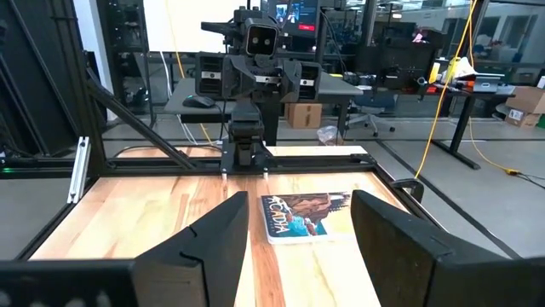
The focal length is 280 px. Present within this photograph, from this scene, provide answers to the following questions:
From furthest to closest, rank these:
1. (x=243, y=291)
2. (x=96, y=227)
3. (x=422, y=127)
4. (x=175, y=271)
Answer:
(x=422, y=127), (x=96, y=227), (x=243, y=291), (x=175, y=271)

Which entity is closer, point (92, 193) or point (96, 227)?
point (96, 227)

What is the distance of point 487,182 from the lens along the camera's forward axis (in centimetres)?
245.5

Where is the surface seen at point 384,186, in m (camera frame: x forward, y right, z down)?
(0.711, 0.274, 0.085)

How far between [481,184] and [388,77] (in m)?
1.297

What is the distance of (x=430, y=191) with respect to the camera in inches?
89.59

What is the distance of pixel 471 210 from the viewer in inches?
81.09

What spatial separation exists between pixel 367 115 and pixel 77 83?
3308mm

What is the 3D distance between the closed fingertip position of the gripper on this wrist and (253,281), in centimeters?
37.1

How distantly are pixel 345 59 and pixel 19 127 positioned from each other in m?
3.330

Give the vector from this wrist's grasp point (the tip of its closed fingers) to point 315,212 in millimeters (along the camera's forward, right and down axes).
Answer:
(475, 68, 107)

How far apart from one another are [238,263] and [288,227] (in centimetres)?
46.1

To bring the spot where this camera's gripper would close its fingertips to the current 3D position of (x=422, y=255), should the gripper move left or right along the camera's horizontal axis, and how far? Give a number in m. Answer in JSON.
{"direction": "right", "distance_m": 0.023}

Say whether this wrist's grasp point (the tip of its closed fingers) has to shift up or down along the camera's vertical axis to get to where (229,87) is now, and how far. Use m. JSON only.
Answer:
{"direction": "up", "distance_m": 0.112}

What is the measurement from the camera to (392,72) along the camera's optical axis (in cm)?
215.2

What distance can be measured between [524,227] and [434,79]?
127.9 centimetres

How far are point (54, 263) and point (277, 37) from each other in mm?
434

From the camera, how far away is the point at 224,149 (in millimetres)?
789

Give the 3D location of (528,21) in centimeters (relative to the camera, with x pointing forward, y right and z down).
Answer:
(390.1, 354.5, -186.1)

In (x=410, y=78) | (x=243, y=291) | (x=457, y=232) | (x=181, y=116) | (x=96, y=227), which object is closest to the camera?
(x=243, y=291)

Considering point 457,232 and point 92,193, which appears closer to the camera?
point 92,193

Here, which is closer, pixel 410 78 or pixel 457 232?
pixel 457 232

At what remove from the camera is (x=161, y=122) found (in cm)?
326.7

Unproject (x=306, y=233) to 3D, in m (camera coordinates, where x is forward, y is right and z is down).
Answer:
(0.522, 0.053, 0.151)

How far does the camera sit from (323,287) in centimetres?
42.7

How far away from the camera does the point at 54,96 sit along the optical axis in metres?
2.437

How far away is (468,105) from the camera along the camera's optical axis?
112.12 inches
